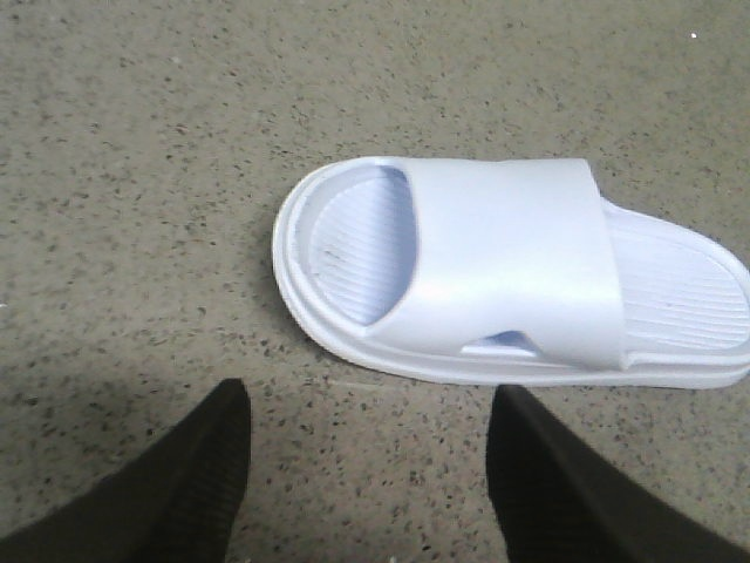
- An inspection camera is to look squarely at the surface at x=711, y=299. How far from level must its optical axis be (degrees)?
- roughly 71°
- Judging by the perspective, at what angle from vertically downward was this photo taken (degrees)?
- roughly 33°
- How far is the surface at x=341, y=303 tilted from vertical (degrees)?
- roughly 68°
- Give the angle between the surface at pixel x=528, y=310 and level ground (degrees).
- roughly 34°
